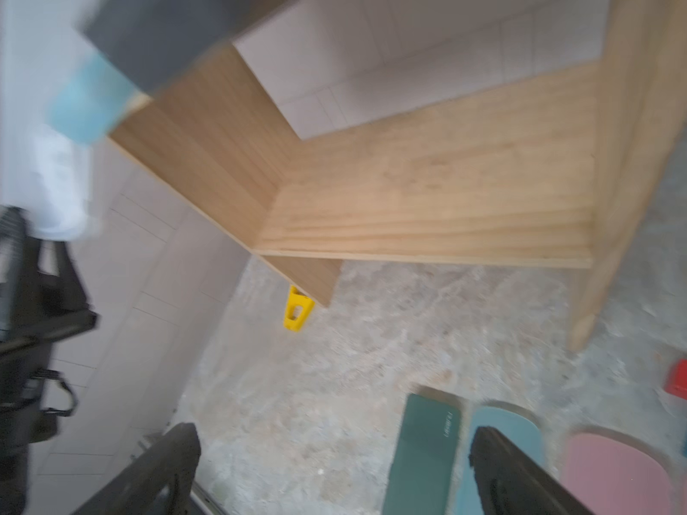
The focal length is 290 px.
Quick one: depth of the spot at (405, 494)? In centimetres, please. 35.5 centimetres
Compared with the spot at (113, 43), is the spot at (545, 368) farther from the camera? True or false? true
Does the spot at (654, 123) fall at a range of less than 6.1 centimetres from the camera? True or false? false
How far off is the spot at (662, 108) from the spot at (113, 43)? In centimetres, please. 20.9 centimetres
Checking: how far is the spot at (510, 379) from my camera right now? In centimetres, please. 37.9 centimetres
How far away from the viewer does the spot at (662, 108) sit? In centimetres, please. 12.4 centimetres
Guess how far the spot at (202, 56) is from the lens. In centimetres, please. 9.5 centimetres
